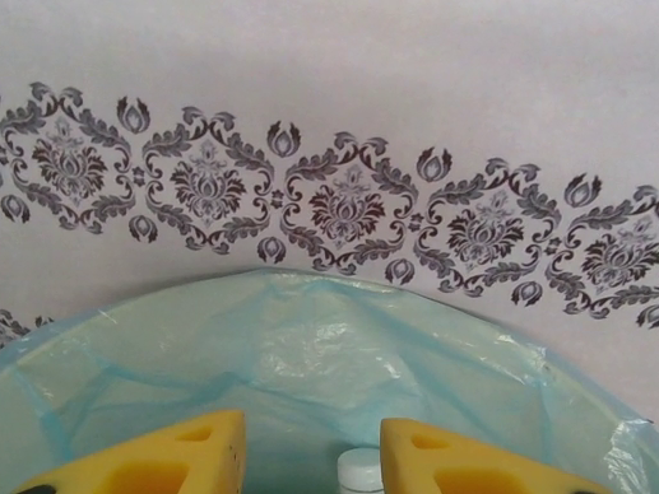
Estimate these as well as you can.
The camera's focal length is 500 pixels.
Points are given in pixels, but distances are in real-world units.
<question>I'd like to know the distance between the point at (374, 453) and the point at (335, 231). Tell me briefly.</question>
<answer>~12.0 centimetres</answer>
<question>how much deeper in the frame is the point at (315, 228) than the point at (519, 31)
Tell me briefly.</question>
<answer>Around 5.3 centimetres deeper.</answer>
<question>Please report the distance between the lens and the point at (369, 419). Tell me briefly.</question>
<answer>Close to 25.0 centimetres.</answer>
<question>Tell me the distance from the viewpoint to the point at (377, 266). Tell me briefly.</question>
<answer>Around 23.1 centimetres.</answer>
